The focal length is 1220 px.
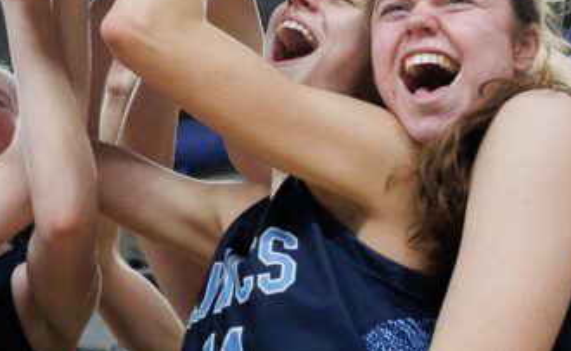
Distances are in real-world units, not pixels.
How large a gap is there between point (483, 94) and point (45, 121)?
2.59ft

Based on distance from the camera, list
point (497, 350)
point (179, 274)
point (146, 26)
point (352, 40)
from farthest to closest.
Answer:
1. point (179, 274)
2. point (352, 40)
3. point (146, 26)
4. point (497, 350)

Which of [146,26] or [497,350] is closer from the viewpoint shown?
[497,350]

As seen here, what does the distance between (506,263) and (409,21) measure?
0.51 metres

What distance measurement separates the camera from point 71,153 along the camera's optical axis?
7.07ft

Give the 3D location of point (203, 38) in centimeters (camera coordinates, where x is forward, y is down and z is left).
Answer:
(178, -20, 12)

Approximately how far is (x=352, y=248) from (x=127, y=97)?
4.04 ft

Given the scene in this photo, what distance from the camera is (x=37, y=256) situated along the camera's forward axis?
88.3 inches

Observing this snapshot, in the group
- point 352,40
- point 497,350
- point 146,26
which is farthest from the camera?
point 352,40

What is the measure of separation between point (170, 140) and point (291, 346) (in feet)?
3.65

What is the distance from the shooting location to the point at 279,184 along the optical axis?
2.00 metres

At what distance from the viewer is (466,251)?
5.09 ft

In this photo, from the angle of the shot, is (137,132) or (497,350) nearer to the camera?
(497,350)

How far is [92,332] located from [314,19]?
55.2 feet

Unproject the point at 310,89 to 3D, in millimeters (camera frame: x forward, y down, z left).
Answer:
(1780, -125, -36)

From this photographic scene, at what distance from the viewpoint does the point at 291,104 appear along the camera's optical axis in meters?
1.74

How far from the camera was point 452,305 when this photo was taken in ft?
5.03

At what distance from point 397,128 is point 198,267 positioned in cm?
91

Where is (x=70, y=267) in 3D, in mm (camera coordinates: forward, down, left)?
(2226, 169, 395)

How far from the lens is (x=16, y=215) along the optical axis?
86.6 inches

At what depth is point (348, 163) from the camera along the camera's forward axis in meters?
1.76

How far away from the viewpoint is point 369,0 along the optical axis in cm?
206

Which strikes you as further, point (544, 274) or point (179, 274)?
point (179, 274)
